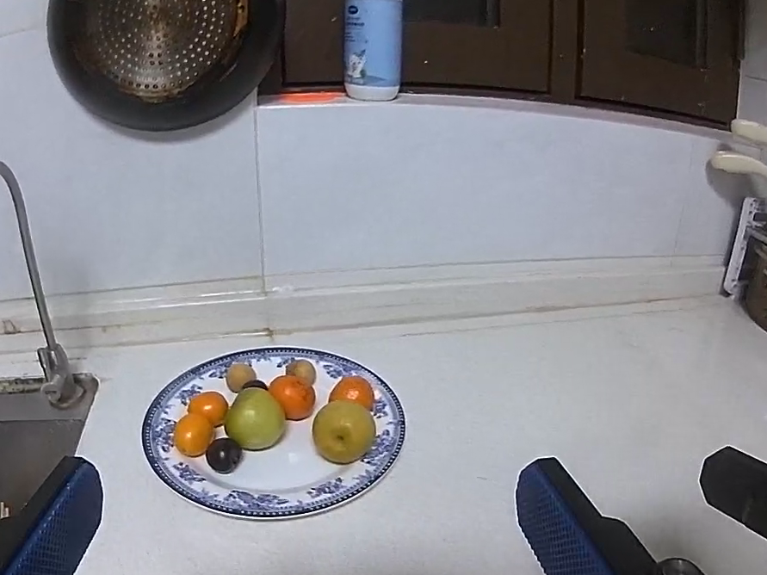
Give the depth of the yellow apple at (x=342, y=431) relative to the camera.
That's 15.2 in.
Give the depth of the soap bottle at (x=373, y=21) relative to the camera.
That's 18.5 in.
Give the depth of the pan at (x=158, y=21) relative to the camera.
That's 15.8 in.
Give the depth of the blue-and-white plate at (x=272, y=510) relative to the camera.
That's 13.7 in.
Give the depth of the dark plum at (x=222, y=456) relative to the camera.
That's 15.2 in.
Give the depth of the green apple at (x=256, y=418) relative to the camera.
That's 15.9 in.
